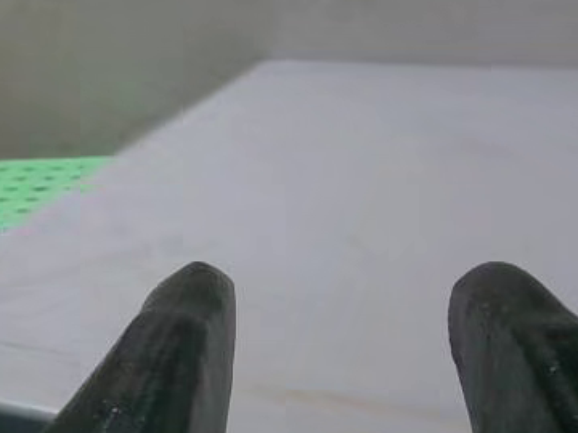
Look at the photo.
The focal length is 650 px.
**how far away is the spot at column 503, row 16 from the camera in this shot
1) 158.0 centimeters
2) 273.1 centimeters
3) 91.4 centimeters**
3) 91.4 centimeters

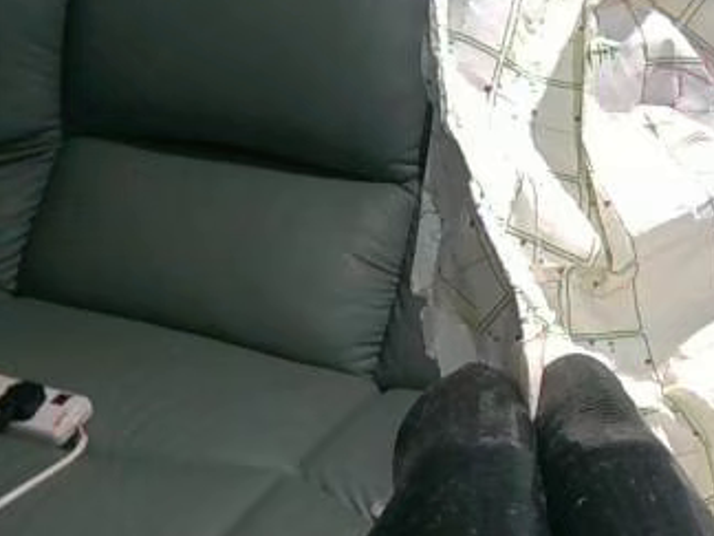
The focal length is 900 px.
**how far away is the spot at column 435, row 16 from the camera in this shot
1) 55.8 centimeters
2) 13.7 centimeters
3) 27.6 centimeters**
2) 13.7 centimeters

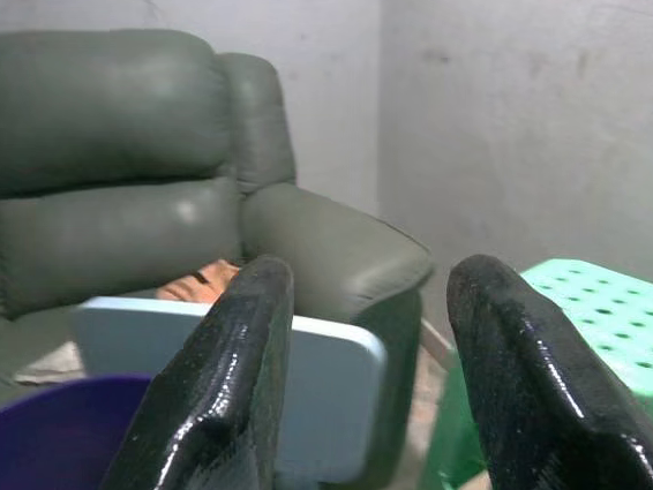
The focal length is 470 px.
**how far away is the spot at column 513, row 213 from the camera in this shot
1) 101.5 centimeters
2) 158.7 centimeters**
1) 101.5 centimeters

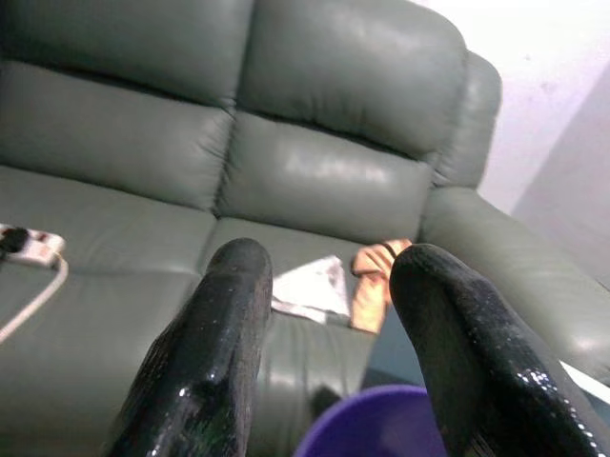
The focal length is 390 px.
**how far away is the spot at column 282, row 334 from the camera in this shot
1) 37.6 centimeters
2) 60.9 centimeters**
2) 60.9 centimeters

